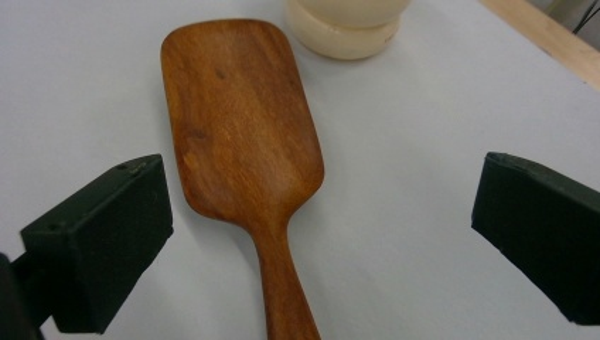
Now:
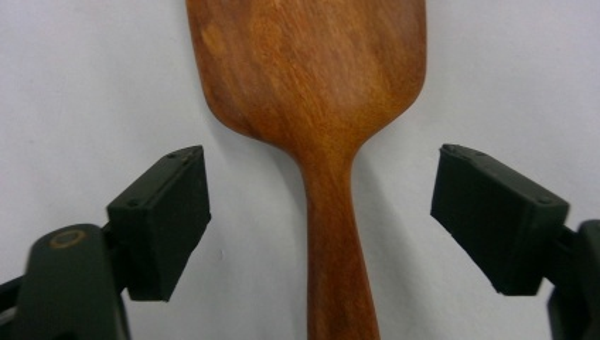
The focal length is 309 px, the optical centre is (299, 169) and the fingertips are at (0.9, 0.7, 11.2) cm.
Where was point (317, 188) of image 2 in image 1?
[264, 247]
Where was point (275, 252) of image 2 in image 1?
[239, 313]
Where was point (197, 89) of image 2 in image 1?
[178, 194]
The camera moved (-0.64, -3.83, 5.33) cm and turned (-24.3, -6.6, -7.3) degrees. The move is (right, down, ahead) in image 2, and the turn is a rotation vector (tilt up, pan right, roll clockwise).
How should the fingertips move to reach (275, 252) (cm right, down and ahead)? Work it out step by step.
Match in image 1: (239, 313)
Lens distortion: small
Corrected for the turn = (239, 313) rotated by (24.3, 6.6, 7.3) degrees = (271, 166)
Parallax in y = 166 - 252 = -86 px
Pixels from centre = 166 - 169 = -3 px
Depth = (focal length * move down - pixels from centre * move ahead) / parallax = (309 * (-3.83) - (-3) * 5.33) / (-86) = (-1183.47 - (-15.99)) / (-86) = -1167.48 / (-86) = 13.6 cm
Right of the camera = (x - centre x) * depth / focal length = (275 - 299) * 13.6 / 309 = -1.1 cm
Down from the camera = (y - centre y) * depth / focal length = (252 - 169) * 13.6 / 309 = 3.7 cm
From the fingertips = (right, down, depth) - fingertips = (-1.1, 3.7, 13.6) - (0.9, 0.7, 11.2) = (-2.0, 3.0, 2.4) cm
Between the fingers? no
